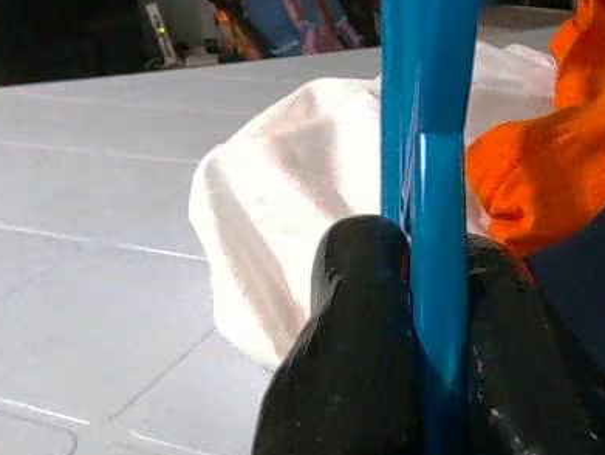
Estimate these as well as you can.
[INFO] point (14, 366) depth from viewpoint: 25.5 centimeters
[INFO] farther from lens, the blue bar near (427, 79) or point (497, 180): point (497, 180)
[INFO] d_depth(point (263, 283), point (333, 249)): 13.1 centimeters
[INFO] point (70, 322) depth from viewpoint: 27.8 centimeters
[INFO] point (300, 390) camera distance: 6.3 centimeters
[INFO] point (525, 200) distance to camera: 21.0 centimeters
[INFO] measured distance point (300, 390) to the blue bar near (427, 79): 3.5 centimeters
